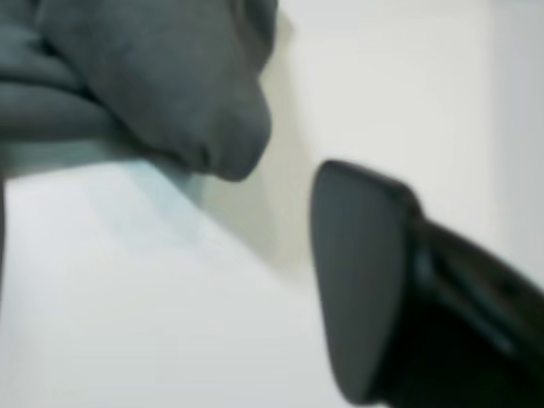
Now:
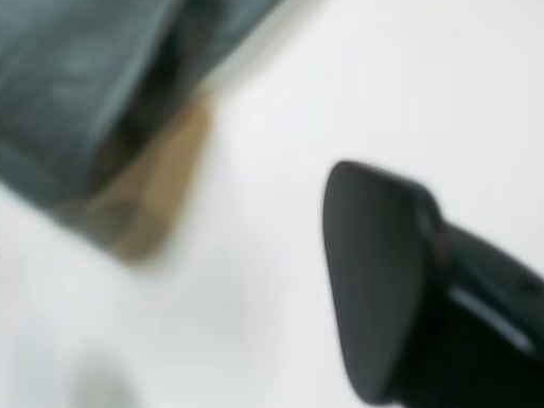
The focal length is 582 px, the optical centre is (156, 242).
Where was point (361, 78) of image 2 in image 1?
[66, 273]
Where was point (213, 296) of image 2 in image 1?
out of view
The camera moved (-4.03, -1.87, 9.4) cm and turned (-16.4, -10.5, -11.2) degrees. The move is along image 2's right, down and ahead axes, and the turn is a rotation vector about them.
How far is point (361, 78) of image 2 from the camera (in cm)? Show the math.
In image 1: (66, 273)
Lens distortion: small
With the camera's turn undone = (66, 273) rotated by (16.4, 10.5, 11.2) degrees = (185, 97)
Shift in x = 185 - 361 = -176 px
Pixels from centre = 185 - 156 = 29 px
Depth = (focal length * move right - pixels from centre * move ahead) / shift = (582 * (-4.03) - 29 * 9.4) / (-176) = (-2345.46 - 272.6) / (-176) = -2618.06 / (-176) = 14.9 cm
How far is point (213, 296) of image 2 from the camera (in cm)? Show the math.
In image 1: out of view, so can't triangulate
Estimated depth ~ 15.0 cm
